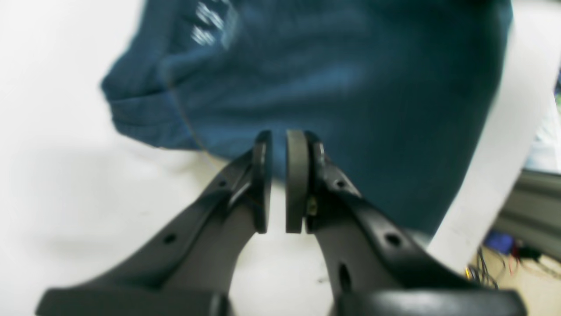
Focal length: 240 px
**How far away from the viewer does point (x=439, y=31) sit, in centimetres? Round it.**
18 cm

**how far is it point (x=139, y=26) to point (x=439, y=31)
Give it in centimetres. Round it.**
23 cm

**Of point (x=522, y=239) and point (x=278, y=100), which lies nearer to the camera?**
Point (x=278, y=100)

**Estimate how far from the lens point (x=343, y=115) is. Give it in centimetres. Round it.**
18 cm

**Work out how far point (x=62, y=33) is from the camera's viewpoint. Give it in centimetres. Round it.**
17 cm

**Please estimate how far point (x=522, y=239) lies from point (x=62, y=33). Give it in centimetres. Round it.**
42 cm

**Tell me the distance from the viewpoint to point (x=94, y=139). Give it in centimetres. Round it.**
18 cm

